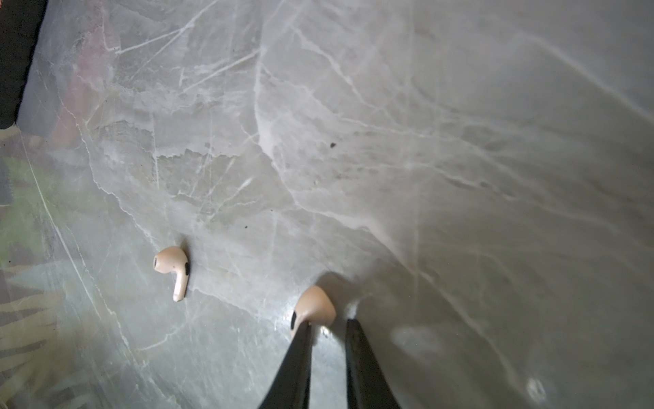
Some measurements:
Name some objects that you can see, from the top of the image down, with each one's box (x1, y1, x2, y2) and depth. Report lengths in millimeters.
- white wireless earbud: [153, 246, 189, 302], 138 mm
- white wireless earbud: [291, 286, 336, 338], 100 mm

